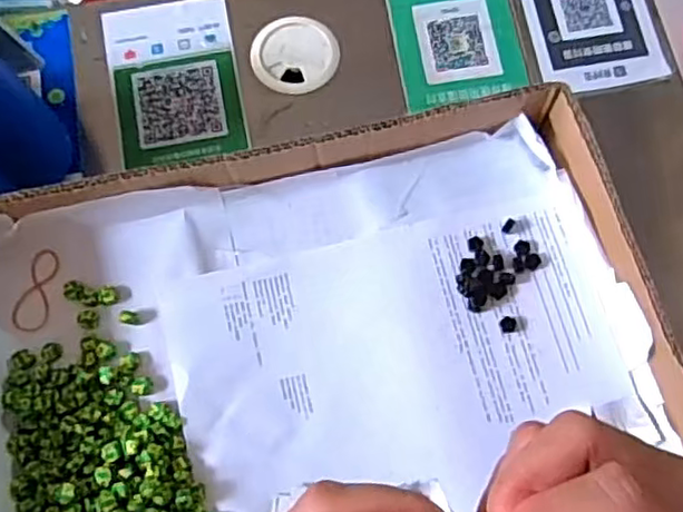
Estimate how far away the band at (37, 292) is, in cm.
48.6
